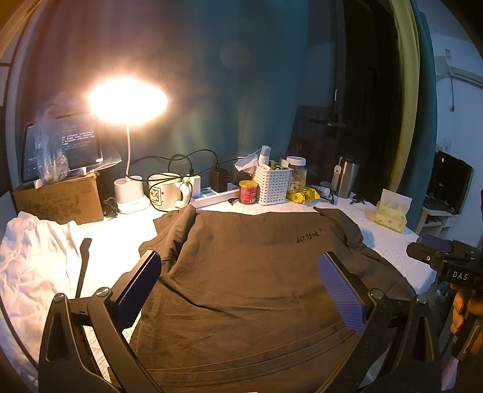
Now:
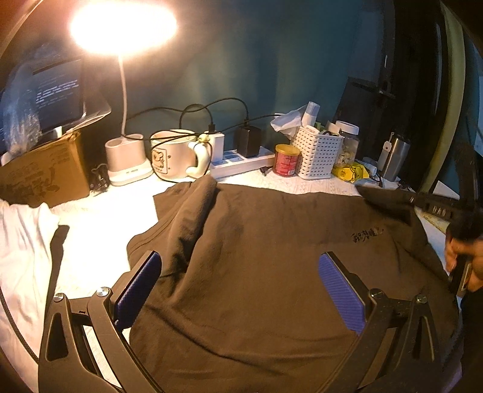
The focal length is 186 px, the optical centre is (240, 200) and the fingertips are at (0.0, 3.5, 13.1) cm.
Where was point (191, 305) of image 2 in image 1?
[180, 276]
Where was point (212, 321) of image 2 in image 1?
[193, 286]
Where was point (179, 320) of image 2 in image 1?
[173, 284]
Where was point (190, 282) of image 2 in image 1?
[180, 263]
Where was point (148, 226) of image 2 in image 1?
[152, 237]
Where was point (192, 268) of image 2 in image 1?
[181, 256]
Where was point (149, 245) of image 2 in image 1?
[154, 247]
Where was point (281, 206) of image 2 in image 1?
[239, 222]
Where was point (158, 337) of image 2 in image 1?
[160, 294]
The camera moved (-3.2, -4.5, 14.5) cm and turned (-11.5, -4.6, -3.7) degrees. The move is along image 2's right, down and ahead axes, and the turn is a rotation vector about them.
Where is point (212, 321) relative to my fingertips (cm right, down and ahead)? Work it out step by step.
Match in image 1: (193, 286)
Lens distortion: too large to triangulate
Estimated depth ≈ 15.3 cm
Right of the camera ≈ -2.7 cm
Down from the camera ≈ 11.8 cm
From the fingertips = (right, down, depth) − fingertips = (-2.7, 11.8, 15.3) − (0.0, 3.5, 13.1) = (-2.7, 8.3, 2.2) cm
Would the fingertips close on that exact spot? no
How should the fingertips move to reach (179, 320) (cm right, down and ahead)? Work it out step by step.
Match in image 1: (173, 284)
Lens distortion: too large to triangulate
Estimated depth ≈ 14.8 cm
Right of the camera ≈ -6.0 cm
Down from the camera ≈ 11.8 cm
From the fingertips = (right, down, depth) − fingertips = (-6.0, 11.8, 14.8) − (0.0, 3.5, 13.1) = (-6.0, 8.3, 1.7) cm
Would the fingertips close on that exact spot? no
